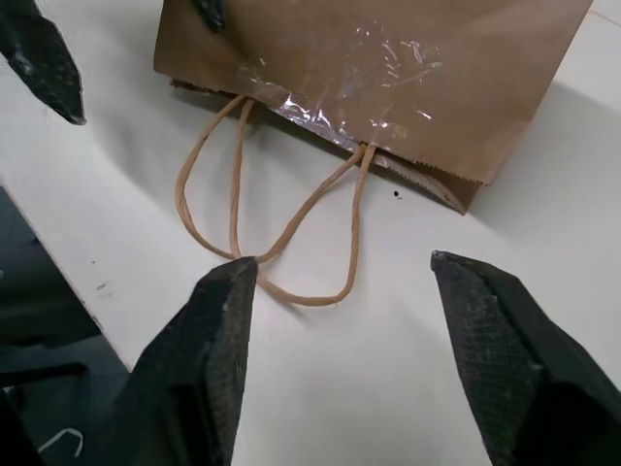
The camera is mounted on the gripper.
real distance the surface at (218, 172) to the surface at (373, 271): 0.10 m
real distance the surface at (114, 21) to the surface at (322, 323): 0.24 m
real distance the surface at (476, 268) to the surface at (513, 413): 0.03 m
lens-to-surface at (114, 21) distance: 0.25 m
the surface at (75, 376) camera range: 0.86 m
